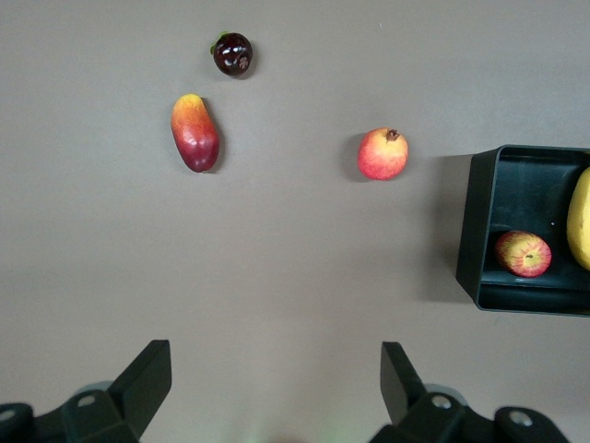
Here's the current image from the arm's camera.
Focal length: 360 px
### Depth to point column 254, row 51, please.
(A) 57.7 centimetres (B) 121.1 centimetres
A

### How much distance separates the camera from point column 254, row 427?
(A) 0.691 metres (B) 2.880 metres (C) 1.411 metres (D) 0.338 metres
A

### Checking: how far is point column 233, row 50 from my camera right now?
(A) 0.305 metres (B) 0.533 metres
B

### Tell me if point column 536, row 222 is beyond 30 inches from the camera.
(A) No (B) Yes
A

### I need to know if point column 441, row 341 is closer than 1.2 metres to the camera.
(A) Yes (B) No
A

